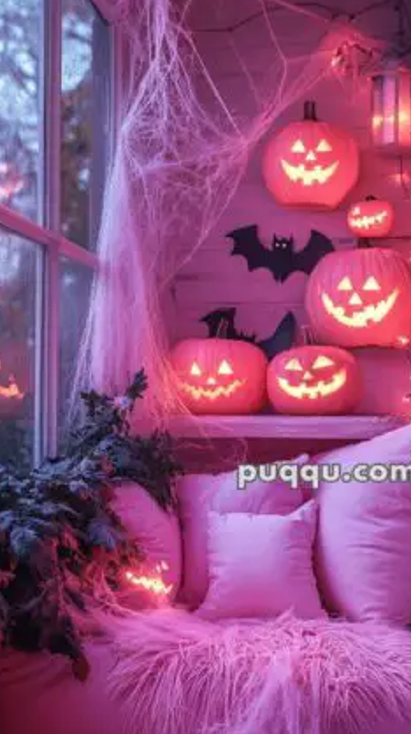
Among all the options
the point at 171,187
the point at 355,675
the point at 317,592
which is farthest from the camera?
the point at 171,187

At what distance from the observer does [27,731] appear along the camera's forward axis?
1.83 metres

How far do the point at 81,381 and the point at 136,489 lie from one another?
365 mm

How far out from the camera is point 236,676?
1837 mm

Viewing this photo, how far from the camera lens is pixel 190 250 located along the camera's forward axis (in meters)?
3.21

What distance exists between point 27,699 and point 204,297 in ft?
5.59

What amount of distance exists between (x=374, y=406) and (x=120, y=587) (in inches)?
47.6

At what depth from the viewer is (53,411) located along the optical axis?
2.47 m

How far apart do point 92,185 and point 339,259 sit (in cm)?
81

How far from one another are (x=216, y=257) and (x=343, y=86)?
28.5 inches

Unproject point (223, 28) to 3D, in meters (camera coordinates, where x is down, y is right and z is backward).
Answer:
(-1.20, 0.07, -3.31)

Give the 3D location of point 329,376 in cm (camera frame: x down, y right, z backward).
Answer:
(3, 39, -286)

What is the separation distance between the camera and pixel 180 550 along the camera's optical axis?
8.44 feet

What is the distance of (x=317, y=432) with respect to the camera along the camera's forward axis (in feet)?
9.35

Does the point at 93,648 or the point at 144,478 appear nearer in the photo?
the point at 93,648

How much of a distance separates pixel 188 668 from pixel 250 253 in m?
1.67

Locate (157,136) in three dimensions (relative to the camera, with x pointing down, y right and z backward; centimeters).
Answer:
(-66, -14, -267)

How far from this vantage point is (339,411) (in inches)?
114

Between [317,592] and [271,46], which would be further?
[271,46]

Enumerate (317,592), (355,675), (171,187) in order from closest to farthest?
1. (355,675)
2. (317,592)
3. (171,187)

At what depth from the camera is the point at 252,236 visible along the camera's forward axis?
10.4 feet

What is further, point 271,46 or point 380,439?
point 271,46

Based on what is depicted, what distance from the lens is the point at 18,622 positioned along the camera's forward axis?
68.2 inches
